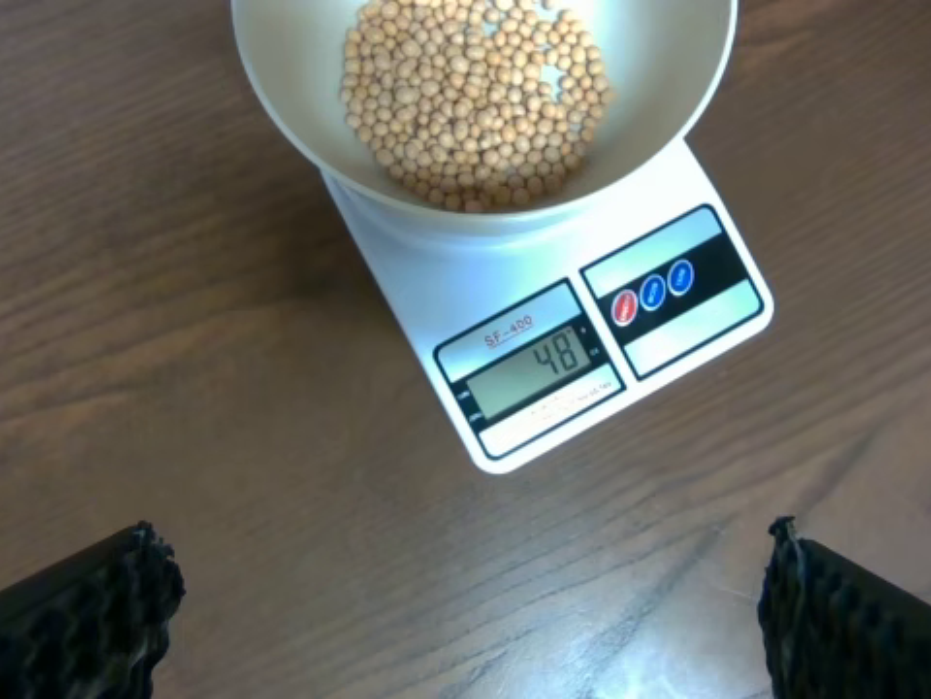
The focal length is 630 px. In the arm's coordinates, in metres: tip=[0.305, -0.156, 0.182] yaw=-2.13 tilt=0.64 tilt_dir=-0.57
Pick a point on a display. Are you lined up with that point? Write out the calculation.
Display: at (553, 358)
Spot straight below the gripper: (469, 504)
Offset right in the image ≈ 0.036 m
Offset up in the image ≈ 0.063 m
Image right, in the arm's axes = (cos(yaw), sin(yaw)) = (cos(-2.13), sin(-2.13)) = (-0.531, -0.848)
Image up, in the arm's axes = (-sin(yaw), cos(yaw)) = (0.848, -0.531)
Move = offset right * image right + offset up * image up = 0.036 * (-0.531, -0.848) + 0.063 * (0.848, -0.531) = (0.034, -0.064) m
New position = tip + move = (0.305, -0.156) + (0.034, -0.064) = (0.339, -0.220) m
Distance to move = sqrt(0.034^2 + (-0.064)^2) = 0.072 m
Lined up (within 0.02 m)? 0.072 >= 0.02, so no
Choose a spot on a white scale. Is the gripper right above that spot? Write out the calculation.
White scale: at (557, 319)
Spot straight below the gripper: (469, 504)
Offset right in the image ≈ 0.037 m
Offset up in the image ≈ 0.080 m
Image right, in the arm's axes = (cos(yaw), sin(yaw)) = (cos(-2.13), sin(-2.13)) = (-0.531, -0.848)
Image up, in the arm's axes = (-sin(yaw), cos(yaw)) = (0.848, -0.531)
Move = offset right * image right + offset up * image up = 0.037 * (-0.531, -0.848) + 0.080 * (0.848, -0.531) = (0.048, -0.074) m
New position = tip + move = (0.305, -0.156) + (0.048, -0.074) = (0.353, -0.230) m
Distance to move = sqrt(0.048^2 + (-0.074)^2) = 0.088 m
Lined up (within 0.02 m)? 0.088 >= 0.02, so no
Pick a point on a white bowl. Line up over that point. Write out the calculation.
White bowl: at (666, 37)
Spot straight below the gripper: (469, 504)
Offset right in the image ≈ 0.072 m
Offset up in the image ≈ 0.176 m
Image right, in the arm's axes = (cos(yaw), sin(yaw)) = (cos(-2.13), sin(-2.13)) = (-0.531, -0.848)
Image up, in the arm's axes = (-sin(yaw), cos(yaw)) = (0.848, -0.531)
Move = offset right * image right + offset up * image up = 0.072 * (-0.531, -0.848) + 0.176 * (0.848, -0.531) = (0.111, -0.155) m
New position = tip + move = (0.305, -0.156) + (0.111, -0.155) = (0.416, -0.311) m
Distance to move = sqrt(0.111^2 + (-0.155)^2) = 0.191 m
Lined up before the move (within 0.02 m)? 0.191 >= 0.02, so no
